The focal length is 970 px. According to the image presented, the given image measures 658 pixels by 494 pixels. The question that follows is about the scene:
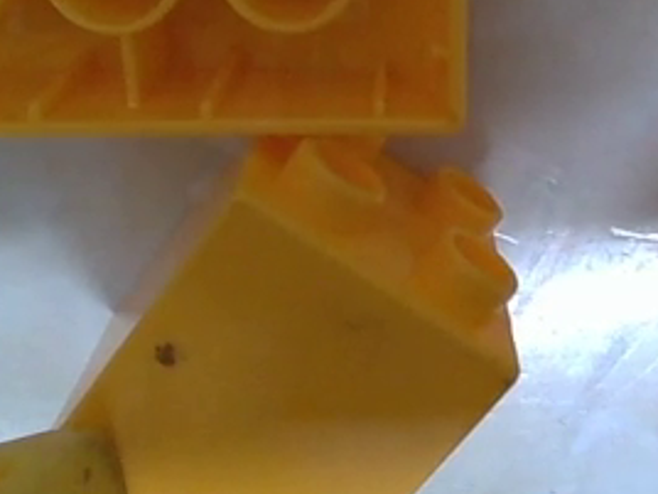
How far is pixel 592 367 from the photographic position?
127mm

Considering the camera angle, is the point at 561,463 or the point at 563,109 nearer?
the point at 563,109

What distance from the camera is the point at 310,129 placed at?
90 mm

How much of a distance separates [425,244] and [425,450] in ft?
0.064

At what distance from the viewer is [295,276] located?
0.087 meters

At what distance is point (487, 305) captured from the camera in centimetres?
9.4

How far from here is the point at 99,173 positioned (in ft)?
0.391

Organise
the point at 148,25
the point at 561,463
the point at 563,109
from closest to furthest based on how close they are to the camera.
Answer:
the point at 148,25
the point at 563,109
the point at 561,463

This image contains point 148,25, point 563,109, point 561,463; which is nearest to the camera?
point 148,25

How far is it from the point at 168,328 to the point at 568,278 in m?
0.054

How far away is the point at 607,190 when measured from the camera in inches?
4.54

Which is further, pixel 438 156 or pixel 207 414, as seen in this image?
pixel 438 156

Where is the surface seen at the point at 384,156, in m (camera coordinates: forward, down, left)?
(0.112, -0.011, -0.007)

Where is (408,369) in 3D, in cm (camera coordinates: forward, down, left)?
(9.0, 1.1, -0.7)

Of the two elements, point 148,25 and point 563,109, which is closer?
point 148,25

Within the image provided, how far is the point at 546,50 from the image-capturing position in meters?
0.108

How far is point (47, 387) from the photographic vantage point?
0.134 m

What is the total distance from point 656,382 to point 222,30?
0.074 m

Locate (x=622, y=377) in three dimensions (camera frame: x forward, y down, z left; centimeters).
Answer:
(12.7, 1.7, -3.9)

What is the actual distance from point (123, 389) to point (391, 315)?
26 millimetres

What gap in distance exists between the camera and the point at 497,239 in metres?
0.119

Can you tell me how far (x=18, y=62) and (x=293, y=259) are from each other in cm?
3.4

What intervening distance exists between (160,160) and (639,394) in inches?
2.71
